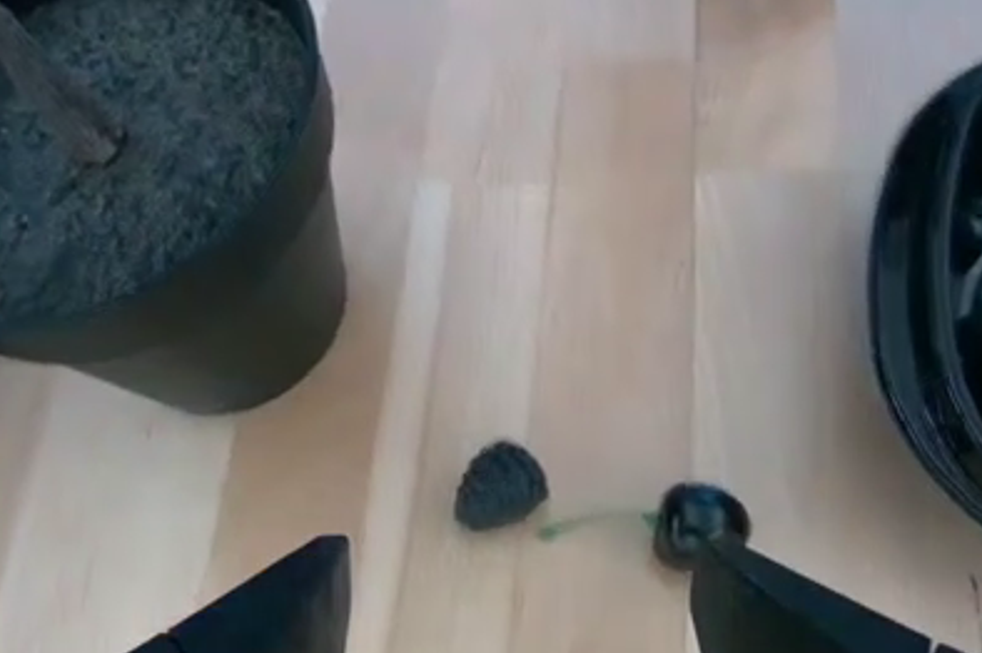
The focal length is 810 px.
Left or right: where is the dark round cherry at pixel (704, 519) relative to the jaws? right
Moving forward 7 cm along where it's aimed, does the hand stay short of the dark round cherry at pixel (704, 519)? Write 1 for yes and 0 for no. 1
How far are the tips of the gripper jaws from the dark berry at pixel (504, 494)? 11.3 cm
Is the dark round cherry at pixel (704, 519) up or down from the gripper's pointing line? down
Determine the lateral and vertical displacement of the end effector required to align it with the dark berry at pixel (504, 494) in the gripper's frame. 0.4 cm to the right, then 3.7 cm down
